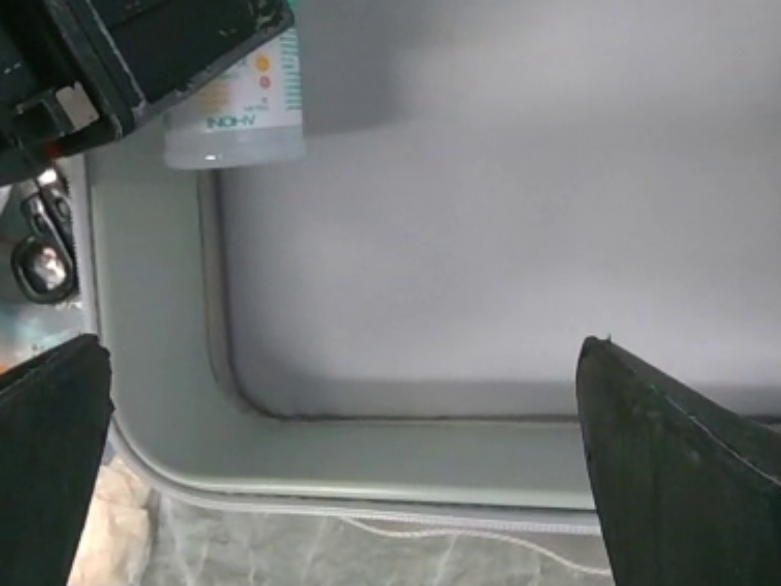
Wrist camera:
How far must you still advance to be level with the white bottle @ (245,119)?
approx. 11.0 cm
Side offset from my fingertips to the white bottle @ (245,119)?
3.4 cm to the left
